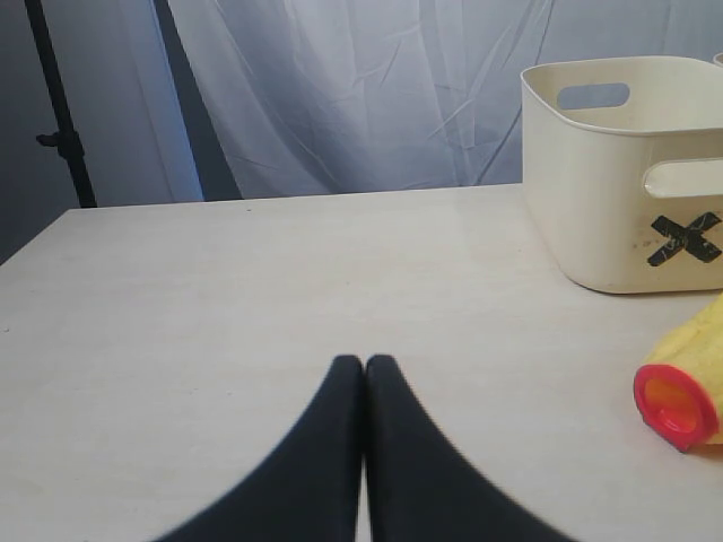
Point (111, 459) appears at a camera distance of 35.7cm.
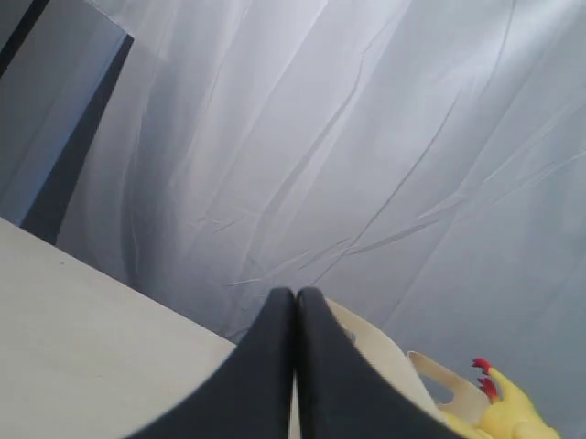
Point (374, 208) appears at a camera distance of 82.1cm.
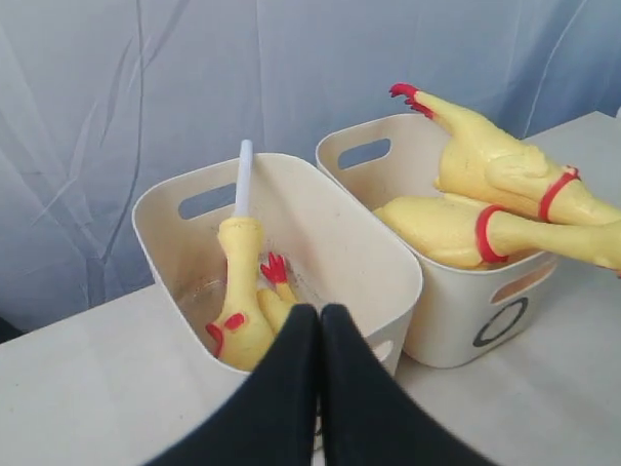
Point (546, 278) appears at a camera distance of 46.1cm.
